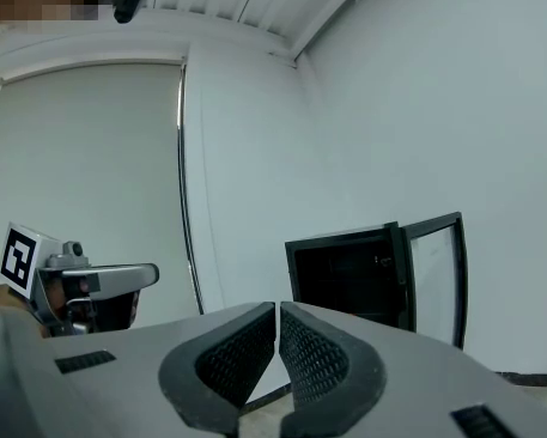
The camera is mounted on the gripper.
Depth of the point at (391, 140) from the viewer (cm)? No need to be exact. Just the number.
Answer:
93
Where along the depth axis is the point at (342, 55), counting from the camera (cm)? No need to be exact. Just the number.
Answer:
107
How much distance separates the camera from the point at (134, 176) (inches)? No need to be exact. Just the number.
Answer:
37
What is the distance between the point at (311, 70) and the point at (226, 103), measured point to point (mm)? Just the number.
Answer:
923
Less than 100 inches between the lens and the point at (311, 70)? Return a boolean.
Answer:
true
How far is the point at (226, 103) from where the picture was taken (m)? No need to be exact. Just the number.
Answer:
1.06
